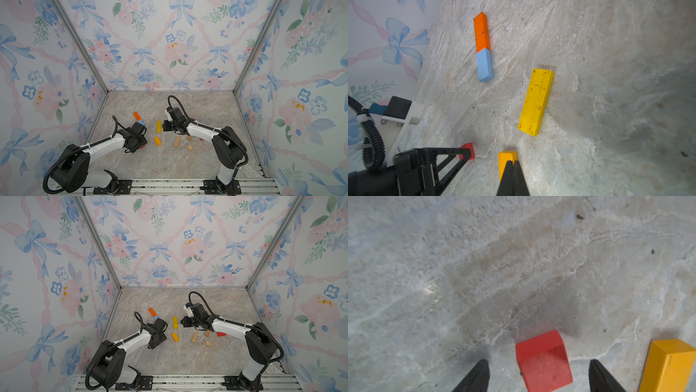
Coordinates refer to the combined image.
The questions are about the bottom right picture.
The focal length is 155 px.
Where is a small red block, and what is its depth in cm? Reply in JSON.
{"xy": [544, 374], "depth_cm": 9.5}
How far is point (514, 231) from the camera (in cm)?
8.5
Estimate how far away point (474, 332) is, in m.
0.095
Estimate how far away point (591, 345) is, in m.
0.115
